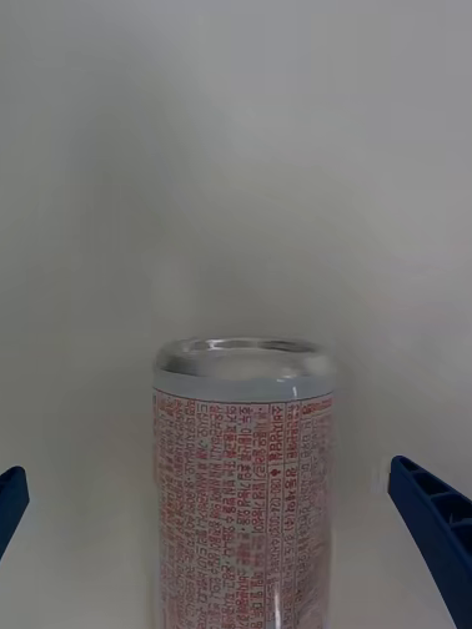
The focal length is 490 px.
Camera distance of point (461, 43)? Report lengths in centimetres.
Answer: 15.8 cm
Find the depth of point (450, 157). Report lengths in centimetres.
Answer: 16.1 cm
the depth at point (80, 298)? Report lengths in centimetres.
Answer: 17.1 cm
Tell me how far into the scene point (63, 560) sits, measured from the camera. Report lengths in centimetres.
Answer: 17.8 cm
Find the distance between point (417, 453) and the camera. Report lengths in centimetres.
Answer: 16.7 cm
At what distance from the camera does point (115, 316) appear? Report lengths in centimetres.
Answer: 17.1 cm
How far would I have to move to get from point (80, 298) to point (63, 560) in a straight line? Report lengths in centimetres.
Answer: 10.0 cm
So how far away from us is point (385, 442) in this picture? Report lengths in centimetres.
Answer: 16.7 cm
